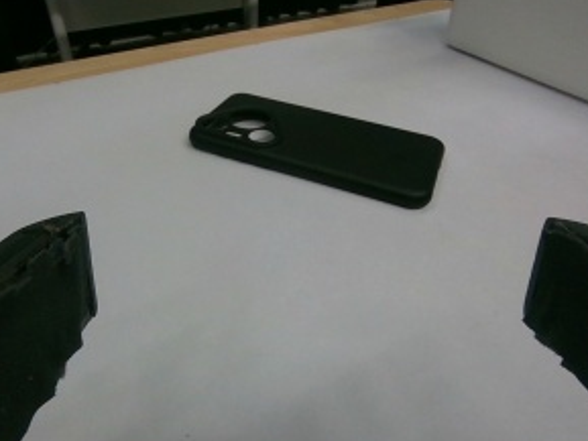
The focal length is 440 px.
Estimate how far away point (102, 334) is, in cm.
19.0
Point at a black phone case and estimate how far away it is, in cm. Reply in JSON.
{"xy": [326, 149], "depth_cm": 29.0}
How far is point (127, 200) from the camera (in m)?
0.259
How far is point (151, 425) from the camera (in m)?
0.161
